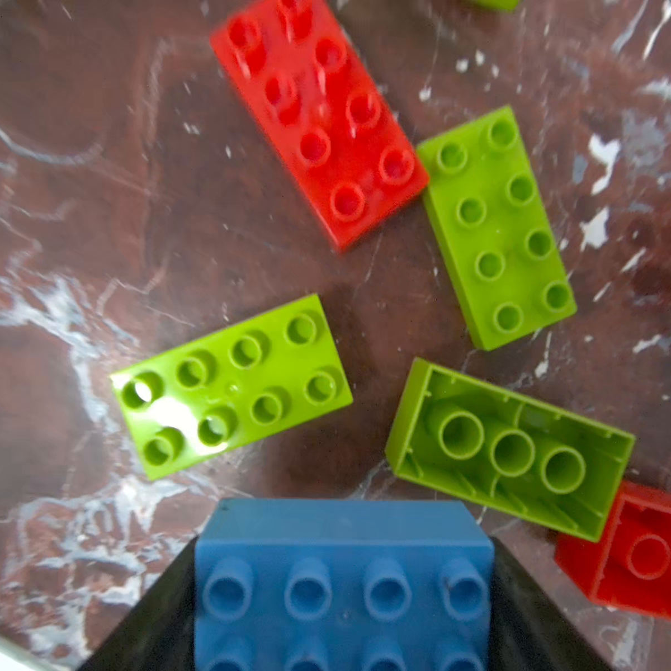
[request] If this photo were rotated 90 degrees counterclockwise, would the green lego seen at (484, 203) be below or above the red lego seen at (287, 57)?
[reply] above
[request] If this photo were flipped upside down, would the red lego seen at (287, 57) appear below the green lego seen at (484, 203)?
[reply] yes
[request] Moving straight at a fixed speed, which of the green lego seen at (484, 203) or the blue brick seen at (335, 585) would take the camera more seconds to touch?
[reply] the green lego
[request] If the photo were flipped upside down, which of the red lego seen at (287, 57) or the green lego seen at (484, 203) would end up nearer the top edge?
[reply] the green lego
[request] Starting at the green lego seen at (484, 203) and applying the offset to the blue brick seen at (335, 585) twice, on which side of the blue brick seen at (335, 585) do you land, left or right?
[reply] left
